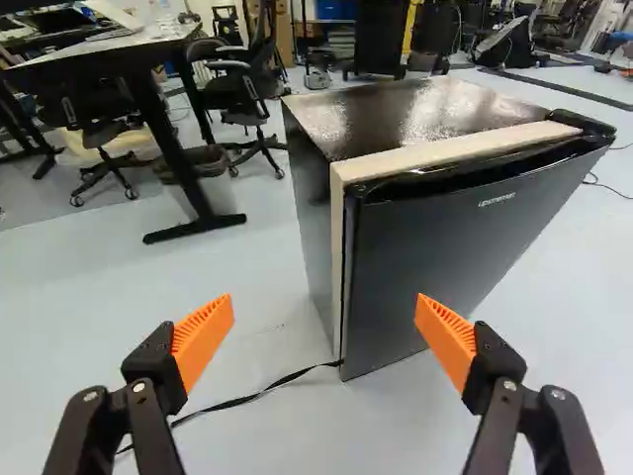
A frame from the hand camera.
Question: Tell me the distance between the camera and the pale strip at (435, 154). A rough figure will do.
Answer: 33 centimetres.

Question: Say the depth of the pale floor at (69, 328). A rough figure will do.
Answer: 99 centimetres.

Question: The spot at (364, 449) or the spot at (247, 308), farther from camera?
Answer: The spot at (247, 308).

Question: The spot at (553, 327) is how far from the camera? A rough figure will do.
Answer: 95 centimetres.

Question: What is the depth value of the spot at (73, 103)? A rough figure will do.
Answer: 115 centimetres.

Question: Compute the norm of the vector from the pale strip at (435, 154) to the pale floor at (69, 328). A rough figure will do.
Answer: 149 centimetres.

